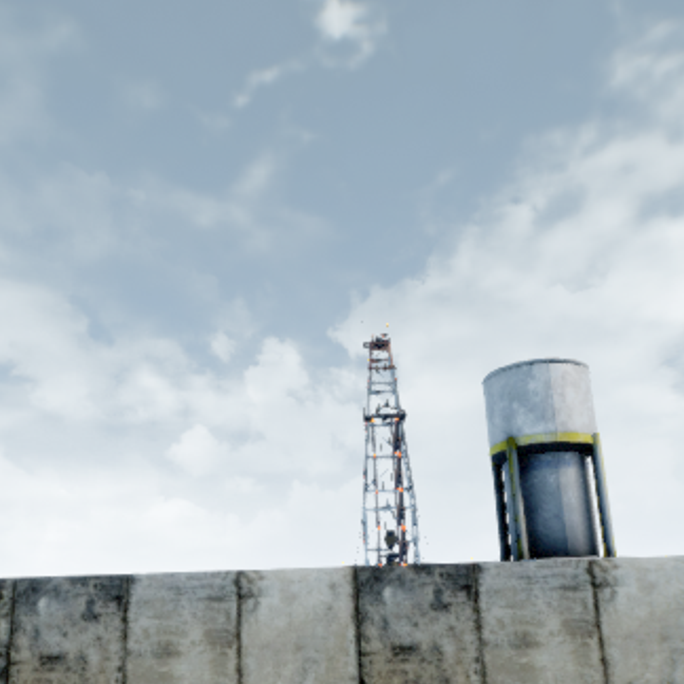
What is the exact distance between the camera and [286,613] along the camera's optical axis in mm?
6684

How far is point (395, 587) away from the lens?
6.77 m

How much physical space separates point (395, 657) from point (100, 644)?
10.1 feet

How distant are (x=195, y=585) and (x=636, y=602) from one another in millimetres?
4573

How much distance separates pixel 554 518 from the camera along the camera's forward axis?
2439 cm

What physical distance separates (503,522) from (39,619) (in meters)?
23.0

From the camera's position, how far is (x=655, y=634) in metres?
6.56

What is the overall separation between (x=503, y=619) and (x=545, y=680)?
70 cm

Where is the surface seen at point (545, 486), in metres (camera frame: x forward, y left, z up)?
(24.91, -7.57, -5.50)

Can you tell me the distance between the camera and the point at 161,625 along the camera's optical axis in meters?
6.65

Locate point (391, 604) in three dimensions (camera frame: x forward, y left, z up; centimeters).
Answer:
(671, -52, -275)

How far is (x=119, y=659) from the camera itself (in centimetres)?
652

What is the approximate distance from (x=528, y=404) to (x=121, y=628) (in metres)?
21.4

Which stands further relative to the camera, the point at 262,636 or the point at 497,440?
the point at 497,440

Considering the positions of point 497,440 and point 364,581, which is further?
point 497,440

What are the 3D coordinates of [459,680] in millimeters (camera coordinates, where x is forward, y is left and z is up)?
(6401, -1187, -3423)

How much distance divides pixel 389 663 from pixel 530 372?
68.8 feet

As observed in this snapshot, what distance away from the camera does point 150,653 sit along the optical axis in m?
6.54

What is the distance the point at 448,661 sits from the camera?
21.2 ft

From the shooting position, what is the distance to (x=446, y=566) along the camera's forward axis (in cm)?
686
